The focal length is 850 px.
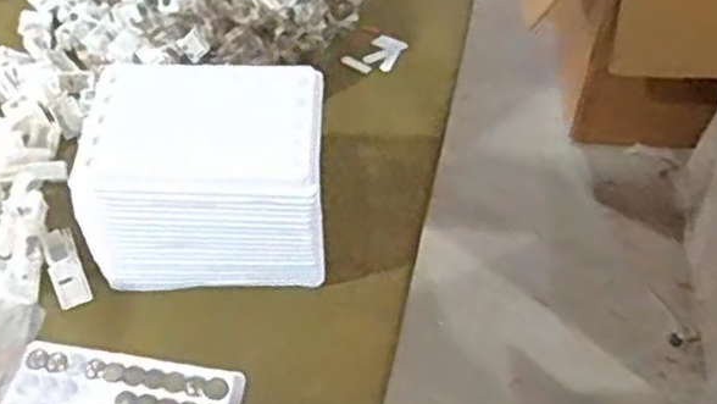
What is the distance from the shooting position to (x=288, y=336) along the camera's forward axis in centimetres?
48.9

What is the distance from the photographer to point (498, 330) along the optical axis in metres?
1.368

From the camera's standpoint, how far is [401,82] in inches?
25.12

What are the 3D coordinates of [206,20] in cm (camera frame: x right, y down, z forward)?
(-9.8, -11.8, 54.1)

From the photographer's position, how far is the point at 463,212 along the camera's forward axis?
1.483 meters

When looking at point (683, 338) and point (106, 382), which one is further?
point (683, 338)

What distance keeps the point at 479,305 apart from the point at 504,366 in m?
0.108

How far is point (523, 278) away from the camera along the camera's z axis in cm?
144.7

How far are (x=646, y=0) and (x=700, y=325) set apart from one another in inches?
19.27

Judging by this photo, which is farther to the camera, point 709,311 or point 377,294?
point 709,311

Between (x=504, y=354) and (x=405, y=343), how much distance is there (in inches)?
5.84

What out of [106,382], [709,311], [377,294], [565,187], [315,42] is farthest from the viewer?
[565,187]

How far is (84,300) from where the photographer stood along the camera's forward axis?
49.4 centimetres

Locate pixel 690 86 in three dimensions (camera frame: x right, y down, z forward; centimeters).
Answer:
(51.2, -18.4, 144.7)

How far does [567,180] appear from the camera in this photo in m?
1.575

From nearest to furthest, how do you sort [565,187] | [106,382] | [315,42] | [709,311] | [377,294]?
[106,382] → [377,294] → [315,42] → [709,311] → [565,187]

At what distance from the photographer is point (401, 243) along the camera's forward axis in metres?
0.539

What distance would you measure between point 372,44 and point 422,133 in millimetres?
106

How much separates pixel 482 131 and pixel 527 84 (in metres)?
0.140

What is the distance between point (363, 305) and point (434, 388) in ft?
2.645

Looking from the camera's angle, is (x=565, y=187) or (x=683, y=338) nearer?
(x=683, y=338)

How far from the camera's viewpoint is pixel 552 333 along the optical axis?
138.0 centimetres

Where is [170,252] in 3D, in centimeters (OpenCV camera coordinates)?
(-10.7, 2.9, 47.4)
